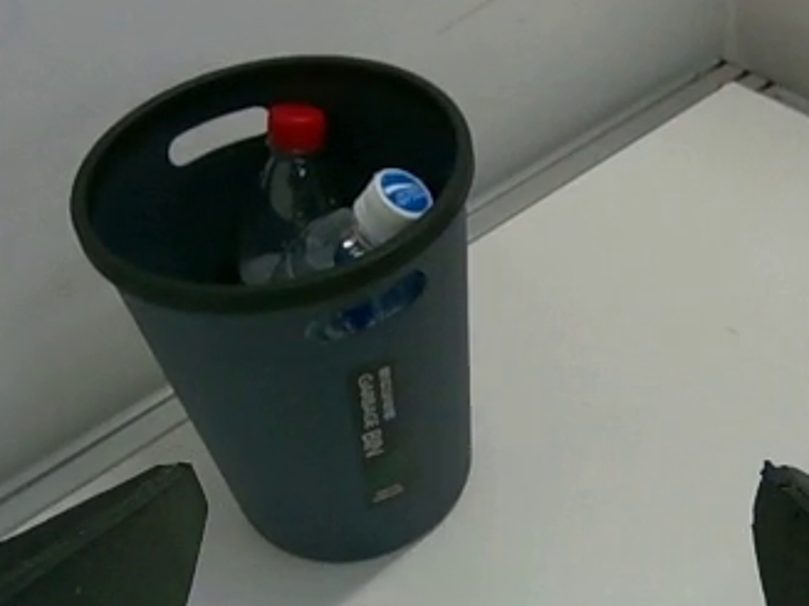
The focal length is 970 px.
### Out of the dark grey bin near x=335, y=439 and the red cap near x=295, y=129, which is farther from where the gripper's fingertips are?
the red cap

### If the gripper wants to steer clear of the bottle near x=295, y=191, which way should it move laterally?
right

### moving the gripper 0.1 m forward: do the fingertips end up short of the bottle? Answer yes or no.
yes

